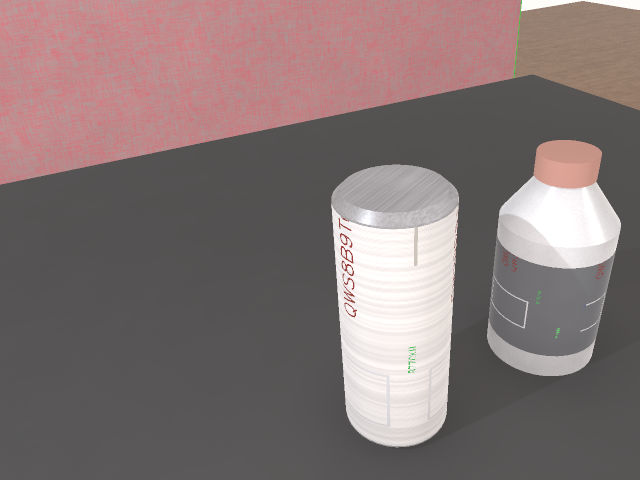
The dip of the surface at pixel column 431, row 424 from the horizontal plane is 90°.
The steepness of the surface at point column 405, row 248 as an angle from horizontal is 90°.
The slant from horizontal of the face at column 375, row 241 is 90°.
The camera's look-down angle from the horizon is 31°.
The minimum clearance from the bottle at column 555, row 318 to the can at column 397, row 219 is 48 mm.
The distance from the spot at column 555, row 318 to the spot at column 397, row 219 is 134 mm.
